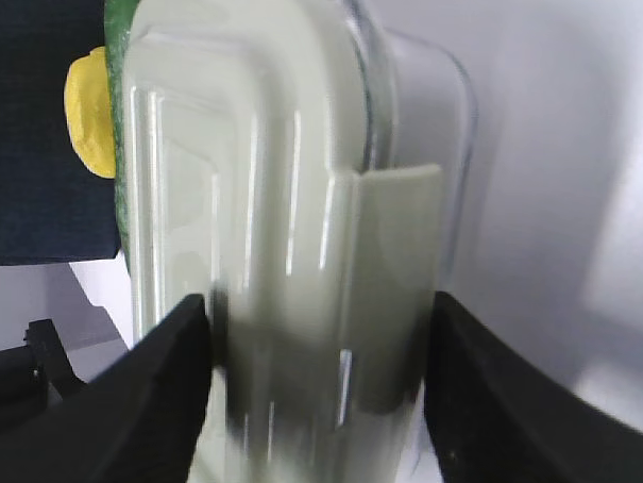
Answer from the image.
Q1. Depth to the lunch box at pixel (287, 196), please. (Unit: metres) Just the number.
A1. 0.084

Q2. Depth to the spot at pixel (555, 113), please. (Unit: metres) Just the number.
A2. 0.107

Q3. Depth to the spot at pixel (356, 278), please. (Unit: metres) Just the number.
A3. 0.083

Q4. Depth to the spot at pixel (485, 234), please. (Unit: metres) Just the number.
A4. 0.126

Q5. Depth to the spot at pixel (580, 121), please. (Unit: metres) Just the number.
A5. 0.103

